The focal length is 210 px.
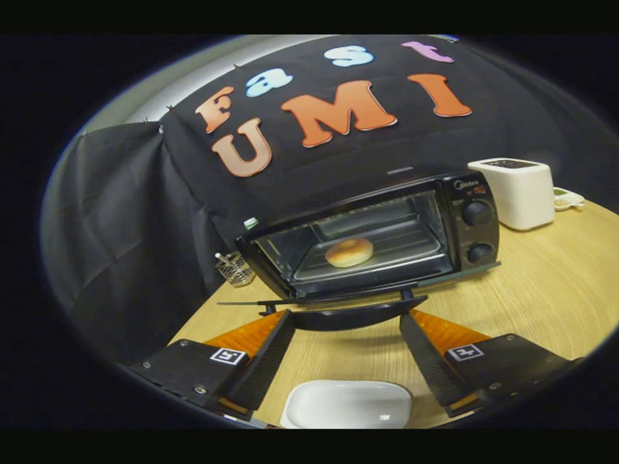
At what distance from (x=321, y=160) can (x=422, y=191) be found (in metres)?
0.589

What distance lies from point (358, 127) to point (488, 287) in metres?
0.666

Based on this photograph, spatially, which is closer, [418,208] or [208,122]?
[418,208]

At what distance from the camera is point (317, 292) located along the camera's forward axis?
0.326m

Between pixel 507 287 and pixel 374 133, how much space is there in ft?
2.152

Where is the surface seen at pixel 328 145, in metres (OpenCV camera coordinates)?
(0.056, -0.353, 0.695)

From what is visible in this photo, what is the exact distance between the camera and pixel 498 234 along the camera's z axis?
0.177 meters

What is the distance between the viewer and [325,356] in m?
0.229

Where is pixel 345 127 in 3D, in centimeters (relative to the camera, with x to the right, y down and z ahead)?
(10.7, -41.8, 64.0)

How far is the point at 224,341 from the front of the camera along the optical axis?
9.6 centimetres

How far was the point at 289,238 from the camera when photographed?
1.257 feet

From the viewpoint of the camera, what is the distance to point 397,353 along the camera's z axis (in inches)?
7.27

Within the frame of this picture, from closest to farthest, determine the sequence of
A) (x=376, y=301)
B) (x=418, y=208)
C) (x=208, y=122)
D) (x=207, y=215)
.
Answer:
(x=376, y=301) < (x=418, y=208) < (x=208, y=122) < (x=207, y=215)

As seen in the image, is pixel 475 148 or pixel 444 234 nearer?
pixel 444 234

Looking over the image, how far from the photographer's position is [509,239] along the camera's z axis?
9.76 inches

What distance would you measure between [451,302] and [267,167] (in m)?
0.799

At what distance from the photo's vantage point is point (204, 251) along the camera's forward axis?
0.975 meters

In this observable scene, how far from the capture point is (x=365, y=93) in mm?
548

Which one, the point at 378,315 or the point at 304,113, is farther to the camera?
the point at 304,113

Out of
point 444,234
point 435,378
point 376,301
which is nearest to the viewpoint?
point 435,378

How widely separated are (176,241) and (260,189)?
1.671 ft

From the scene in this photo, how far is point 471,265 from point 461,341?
18.6 cm

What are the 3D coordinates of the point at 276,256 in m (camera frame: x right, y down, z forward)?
(-0.052, 0.044, 0.329)
